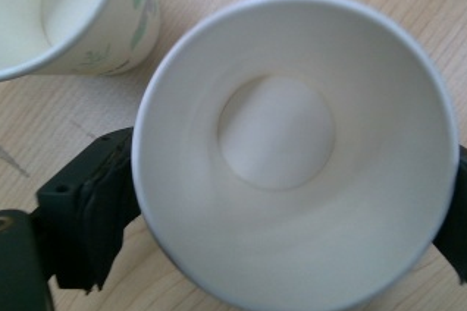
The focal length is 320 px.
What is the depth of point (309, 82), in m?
0.140
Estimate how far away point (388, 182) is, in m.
0.088
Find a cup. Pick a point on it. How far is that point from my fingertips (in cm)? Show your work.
Where the fingertips would meet: at (261, 162), depth ≈ 11.4 cm
Cup: at (294, 148), depth ≈ 15.0 cm
Forward = object depth - fingertip depth = 15.0 - 11.4 = 3.6 cm
Right of the fingertips ≈ 1.8 cm
Down from the fingertips ≈ -0.4 cm
Distance = sqrt(forward^2 + right^2 + down^2) = sqrt(3.6^2 + 1.8^2 + (-0.4)^2) = 4.0 cm
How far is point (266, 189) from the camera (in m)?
0.147
